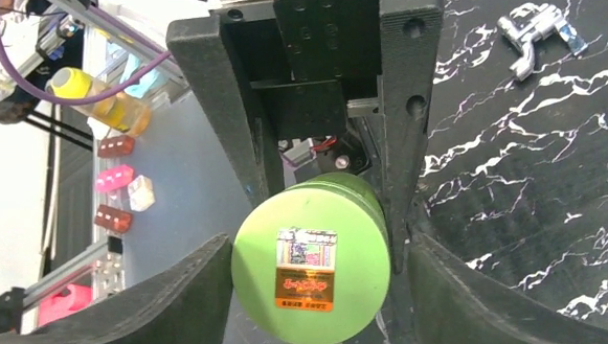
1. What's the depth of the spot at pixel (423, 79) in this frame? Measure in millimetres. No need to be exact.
Around 174 mm.
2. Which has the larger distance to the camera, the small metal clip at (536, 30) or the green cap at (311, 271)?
It's the small metal clip.
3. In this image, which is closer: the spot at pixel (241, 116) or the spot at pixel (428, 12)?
The spot at pixel (428, 12) is closer to the camera.
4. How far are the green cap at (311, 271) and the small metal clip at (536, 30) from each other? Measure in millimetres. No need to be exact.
The distance is about 489 mm.
